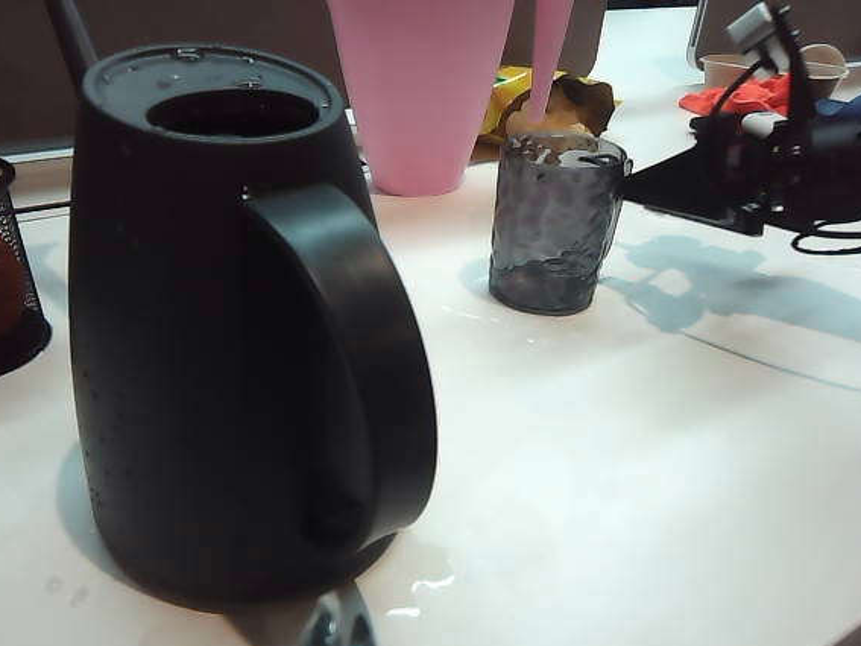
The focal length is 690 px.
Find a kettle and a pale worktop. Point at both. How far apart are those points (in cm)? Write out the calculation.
Kettle: at (219, 327), depth ≈ 20.5 cm
Pale worktop: at (635, 502), depth ≈ 31.3 cm
Difference in the image plane ≈ 17.5 cm
Depth difference = 31.3 − 20.5 = 10.8 cm
Straight-line distance = √(difference in the image plane² + depth difference²) = √(17.5² + 10.8²) = 20.6 cm
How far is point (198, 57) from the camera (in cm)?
24.3
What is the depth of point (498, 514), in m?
0.303
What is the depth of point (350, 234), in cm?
18.7
